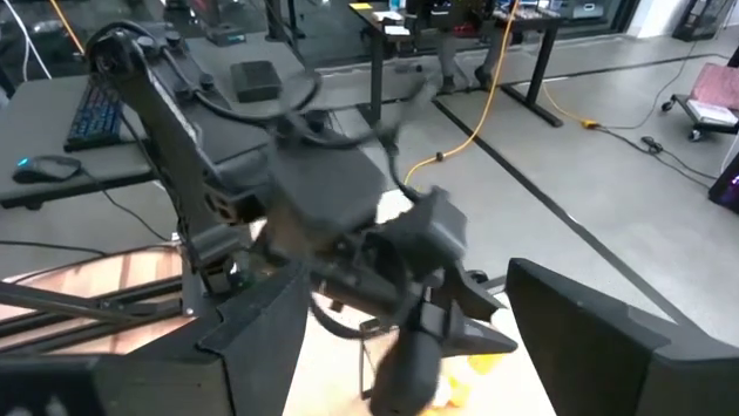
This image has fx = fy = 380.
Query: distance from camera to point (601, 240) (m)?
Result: 1.962
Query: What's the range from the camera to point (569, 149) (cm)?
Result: 263.5
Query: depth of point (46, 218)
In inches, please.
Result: 81.2
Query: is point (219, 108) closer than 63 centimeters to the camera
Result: Yep
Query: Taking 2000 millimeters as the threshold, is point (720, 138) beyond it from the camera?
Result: Yep
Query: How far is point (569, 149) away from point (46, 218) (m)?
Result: 3.225
